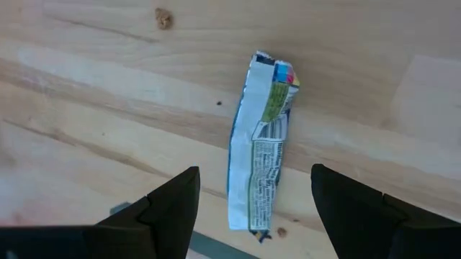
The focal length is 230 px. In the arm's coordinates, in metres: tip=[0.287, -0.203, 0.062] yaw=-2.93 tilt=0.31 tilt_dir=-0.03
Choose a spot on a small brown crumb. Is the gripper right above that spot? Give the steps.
Small brown crumb: at (163, 18)
Where the gripper would land: (270, 139)
Gap right in the picture: about -0.084 m
Gap up in the picture: about 0.082 m
Picture right, in the arm's axes = (cos(yaw), sin(yaw)) = (cos(-2.93), sin(-2.93)) = (-0.978, -0.210)
Picture up, in the arm's axes = (-sin(yaw), cos(yaw)) = (0.210, -0.978)
Move = gap right * picture right + gap up * picture up = -0.084 * (-0.978, -0.210) + 0.082 * (0.210, -0.978) = (0.099, -0.063) m
Target = tip + move = (0.287, -0.203) + (0.099, -0.063) = (0.386, -0.266) m
Length of the move = sqrt(0.099^2 + (-0.063)^2) = 0.117 m
Lined up (within 0.02 m)? 0.117 >= 0.02, so no
